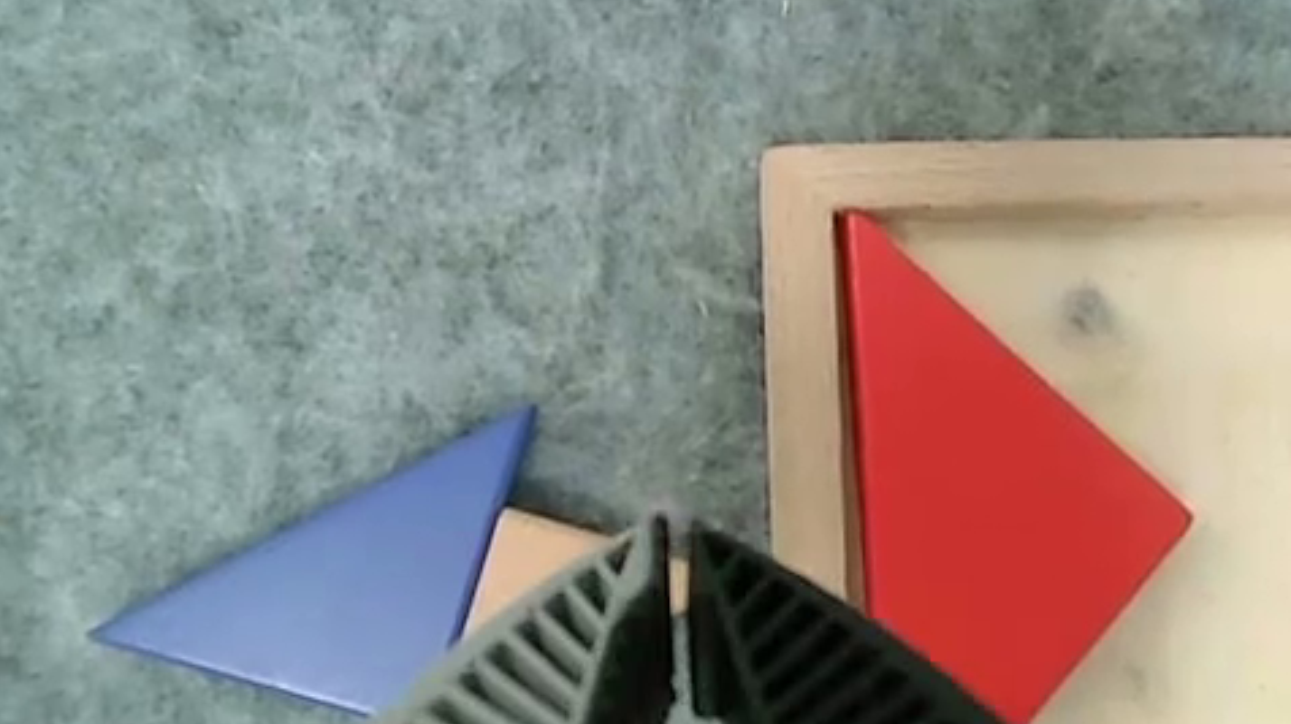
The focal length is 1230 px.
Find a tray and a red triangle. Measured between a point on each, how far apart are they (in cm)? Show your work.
Tray: pixel (801, 427), depth ≈ 16.0 cm
Red triangle: pixel (977, 484), depth ≈ 15.9 cm
Gap in the image plane ≈ 2.4 cm
Depth gap = 16.0 − 15.9 = 0.1 cm
Straight-line distance = √(gap in the image plane² + depth gap²) = √(2.4² + 0.1²) = 2.4 cm
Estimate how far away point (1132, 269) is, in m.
0.167
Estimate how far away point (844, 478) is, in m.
0.162
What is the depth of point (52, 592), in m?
0.159
